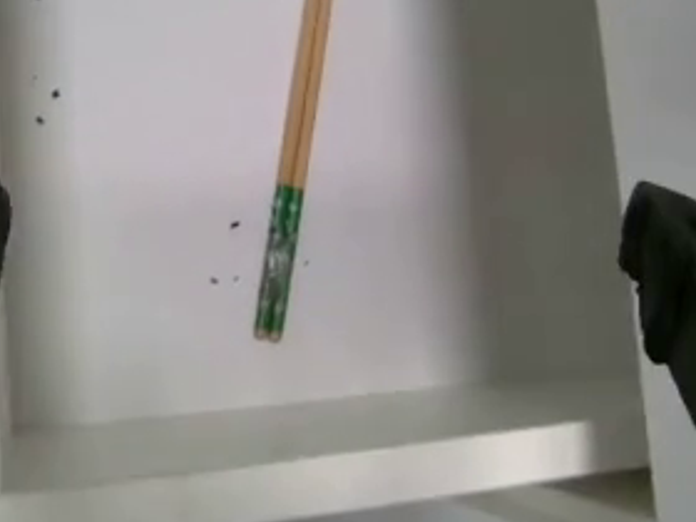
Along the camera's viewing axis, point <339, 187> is 389 millimetres out.
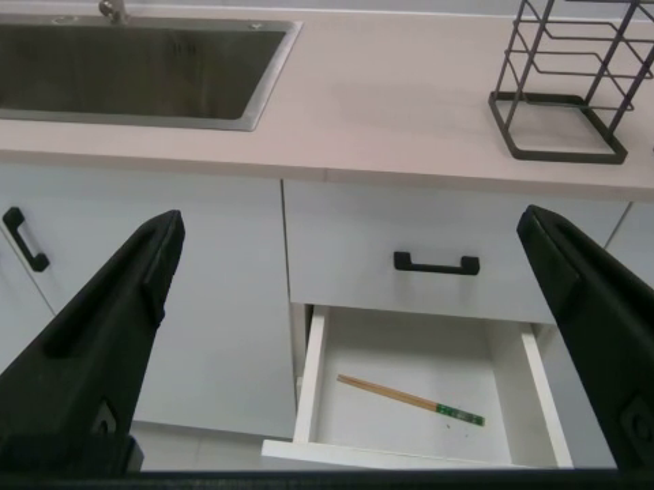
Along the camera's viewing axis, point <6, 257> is 608 millimetres out.
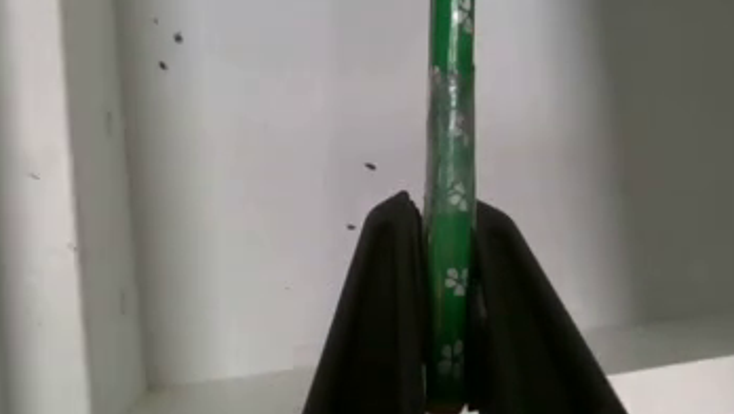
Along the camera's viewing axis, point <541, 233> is 318 millimetres out.
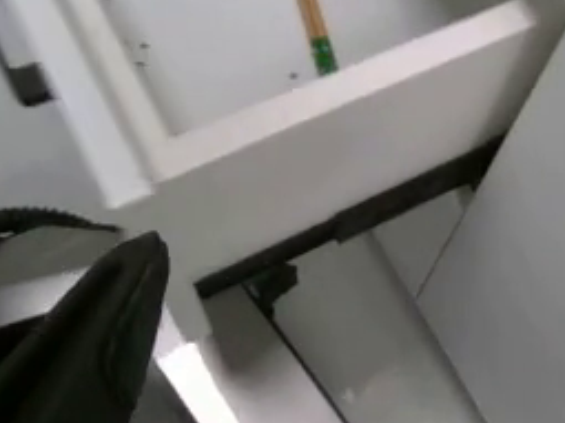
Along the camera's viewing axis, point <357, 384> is 766 millimetres out.
